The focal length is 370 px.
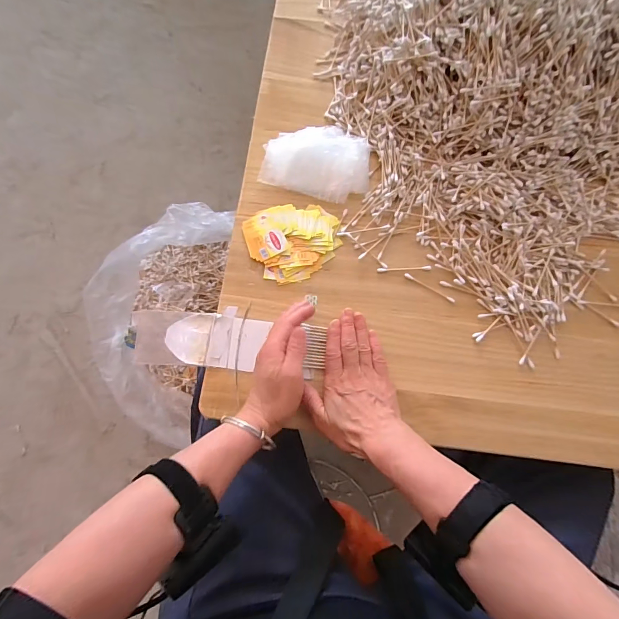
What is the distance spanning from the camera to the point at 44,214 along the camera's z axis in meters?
1.07

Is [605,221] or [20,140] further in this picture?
[20,140]

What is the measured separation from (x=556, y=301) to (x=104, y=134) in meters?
1.19

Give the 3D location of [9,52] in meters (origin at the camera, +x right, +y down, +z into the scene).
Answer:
(-1.054, -0.904, 1.276)

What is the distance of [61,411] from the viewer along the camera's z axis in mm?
983

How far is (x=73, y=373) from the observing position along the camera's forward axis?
98.5 centimetres

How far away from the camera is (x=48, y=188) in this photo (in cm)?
109.4

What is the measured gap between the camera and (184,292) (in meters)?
0.86

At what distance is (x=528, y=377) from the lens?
1.469ft

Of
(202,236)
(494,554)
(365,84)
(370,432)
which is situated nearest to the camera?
(494,554)

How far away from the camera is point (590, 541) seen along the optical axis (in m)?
0.44

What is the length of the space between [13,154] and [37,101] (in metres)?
0.18

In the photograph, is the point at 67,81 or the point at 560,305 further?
the point at 67,81

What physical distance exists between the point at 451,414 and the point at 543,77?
1.424ft

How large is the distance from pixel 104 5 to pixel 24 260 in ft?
2.87

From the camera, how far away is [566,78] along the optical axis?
18.46 inches

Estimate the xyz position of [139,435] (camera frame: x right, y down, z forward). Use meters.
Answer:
(-0.435, 0.321, 0.949)

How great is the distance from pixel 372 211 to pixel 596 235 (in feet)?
0.98

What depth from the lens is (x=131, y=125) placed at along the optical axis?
3.586 feet

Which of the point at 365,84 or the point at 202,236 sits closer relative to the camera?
the point at 365,84

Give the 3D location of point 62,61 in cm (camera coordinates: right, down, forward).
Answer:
(-84.9, -85.4, 125.4)

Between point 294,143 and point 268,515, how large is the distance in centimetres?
46.3

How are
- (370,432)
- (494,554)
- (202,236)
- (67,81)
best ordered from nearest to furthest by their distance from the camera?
(494,554) < (370,432) < (202,236) < (67,81)
